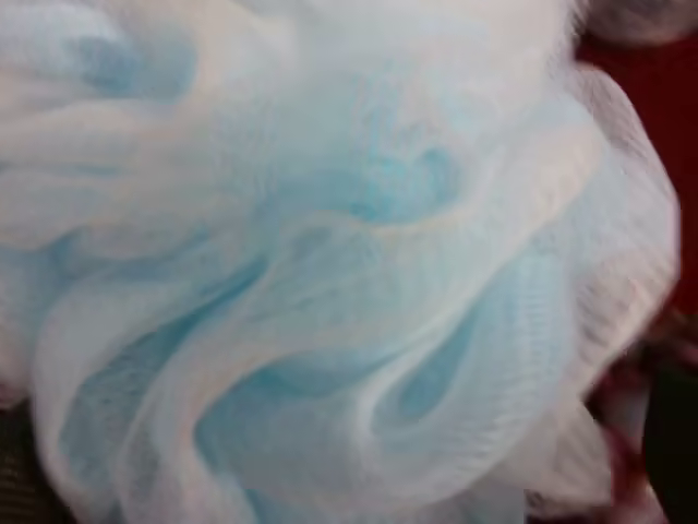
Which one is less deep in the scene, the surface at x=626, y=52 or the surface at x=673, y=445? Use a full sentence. Of the surface at x=626, y=52 and the surface at x=673, y=445, the one in front from the camera's view is the surface at x=673, y=445.
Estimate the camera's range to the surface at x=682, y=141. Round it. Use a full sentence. Relative to the camera, the surface at x=682, y=141 sits at a depth of 21 cm.
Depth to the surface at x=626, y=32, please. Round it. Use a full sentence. From the viewpoint of this photo, the surface at x=626, y=32 is 21 cm away.
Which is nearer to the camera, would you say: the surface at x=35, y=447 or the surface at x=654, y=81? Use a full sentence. Looking at the surface at x=35, y=447 and the surface at x=654, y=81, the camera sits closer to the surface at x=35, y=447.
